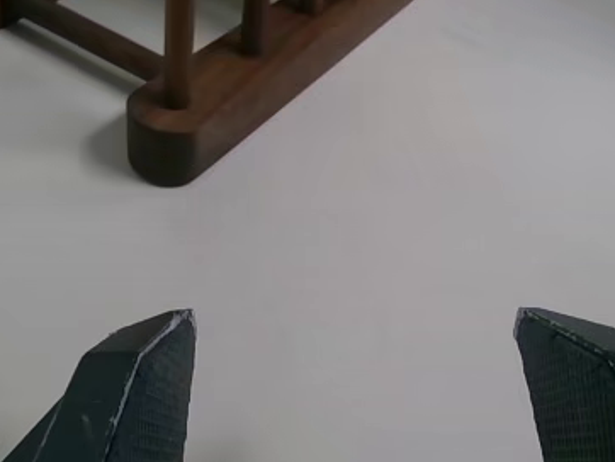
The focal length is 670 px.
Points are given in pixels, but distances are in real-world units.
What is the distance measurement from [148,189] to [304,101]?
0.241ft

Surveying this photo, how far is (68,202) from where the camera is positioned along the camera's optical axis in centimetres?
18.8

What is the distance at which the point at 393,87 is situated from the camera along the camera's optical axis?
10.30 inches

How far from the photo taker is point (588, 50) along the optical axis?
31.3 cm

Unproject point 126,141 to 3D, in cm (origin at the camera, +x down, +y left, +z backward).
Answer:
(-2.6, 5.4, -20.1)

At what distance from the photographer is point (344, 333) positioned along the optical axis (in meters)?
0.17

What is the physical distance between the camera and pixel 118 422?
0.07 meters

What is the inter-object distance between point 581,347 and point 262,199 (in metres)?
0.13

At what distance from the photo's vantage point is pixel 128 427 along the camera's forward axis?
7.0 cm

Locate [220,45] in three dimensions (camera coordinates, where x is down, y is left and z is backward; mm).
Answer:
(-60, 28, -220)

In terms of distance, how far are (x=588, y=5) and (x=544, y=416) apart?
1.001ft

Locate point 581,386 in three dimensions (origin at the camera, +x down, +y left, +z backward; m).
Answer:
(0.019, -0.034, -0.082)

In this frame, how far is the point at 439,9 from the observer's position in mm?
312

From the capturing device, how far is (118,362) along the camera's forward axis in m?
0.08

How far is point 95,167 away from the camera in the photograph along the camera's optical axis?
20.0 cm

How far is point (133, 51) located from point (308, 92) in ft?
0.21
